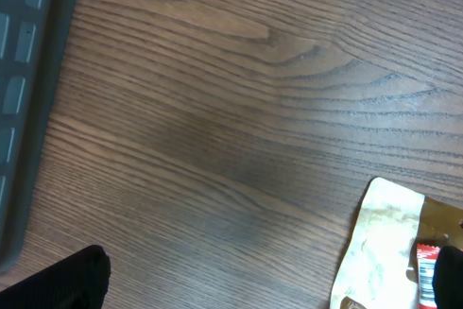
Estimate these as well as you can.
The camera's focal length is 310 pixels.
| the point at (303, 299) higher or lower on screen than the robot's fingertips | lower |
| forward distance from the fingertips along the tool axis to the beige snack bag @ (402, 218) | 12cm |
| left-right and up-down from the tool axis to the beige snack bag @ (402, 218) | 11cm to the right, 8cm down |
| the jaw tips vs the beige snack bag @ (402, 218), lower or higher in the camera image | lower |
